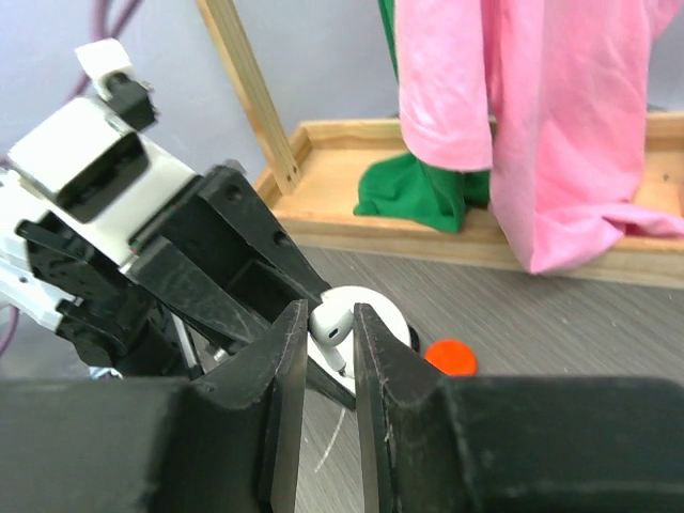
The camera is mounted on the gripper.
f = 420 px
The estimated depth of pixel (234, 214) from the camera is 20.0 centimetres.
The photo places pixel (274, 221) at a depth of 20.9 centimetres.
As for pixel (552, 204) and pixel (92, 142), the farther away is pixel (552, 204).
